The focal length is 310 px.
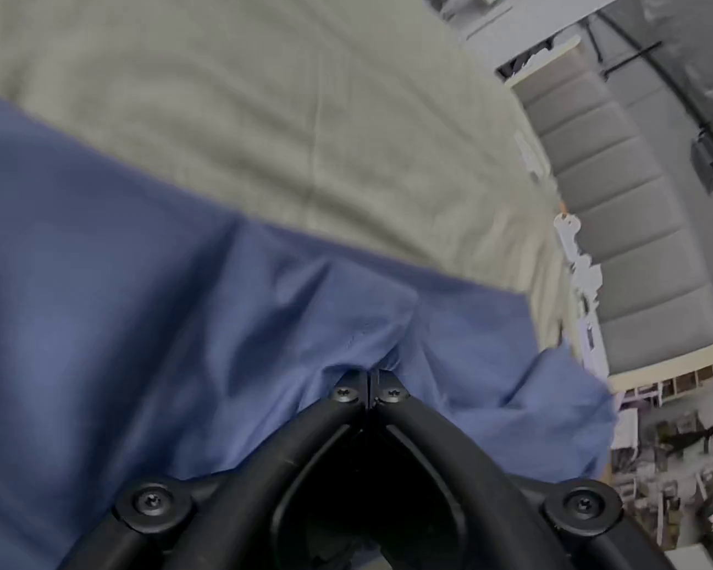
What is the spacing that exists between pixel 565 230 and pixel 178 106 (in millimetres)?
752

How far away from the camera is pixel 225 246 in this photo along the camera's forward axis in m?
0.12

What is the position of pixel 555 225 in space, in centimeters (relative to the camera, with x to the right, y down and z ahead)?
(45.6, -12.3, 61.4)

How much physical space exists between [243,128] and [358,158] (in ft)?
0.27

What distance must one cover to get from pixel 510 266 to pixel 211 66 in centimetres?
33.8

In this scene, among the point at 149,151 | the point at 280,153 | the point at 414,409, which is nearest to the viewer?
the point at 414,409

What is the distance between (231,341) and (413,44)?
0.48 metres

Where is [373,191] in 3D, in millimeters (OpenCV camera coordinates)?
(11, -61, 197)

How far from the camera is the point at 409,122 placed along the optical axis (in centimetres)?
26.7

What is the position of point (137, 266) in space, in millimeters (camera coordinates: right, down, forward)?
(-77, -4, 93)

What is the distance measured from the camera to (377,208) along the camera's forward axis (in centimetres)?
19.5

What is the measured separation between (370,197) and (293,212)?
0.206ft

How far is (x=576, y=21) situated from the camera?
1.44 metres

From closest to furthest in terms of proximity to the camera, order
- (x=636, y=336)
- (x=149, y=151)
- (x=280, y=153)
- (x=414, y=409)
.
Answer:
(x=414, y=409), (x=149, y=151), (x=280, y=153), (x=636, y=336)

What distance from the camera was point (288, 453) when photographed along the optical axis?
6.9 centimetres

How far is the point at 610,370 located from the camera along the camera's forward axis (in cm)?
62.0

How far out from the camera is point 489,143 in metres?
0.44

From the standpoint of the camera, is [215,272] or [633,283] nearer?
[215,272]

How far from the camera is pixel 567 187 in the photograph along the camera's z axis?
2.542 ft

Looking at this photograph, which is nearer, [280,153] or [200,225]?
[200,225]

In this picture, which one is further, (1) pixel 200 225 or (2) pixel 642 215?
(2) pixel 642 215

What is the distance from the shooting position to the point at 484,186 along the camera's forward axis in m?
0.35

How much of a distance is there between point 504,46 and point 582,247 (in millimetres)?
2563
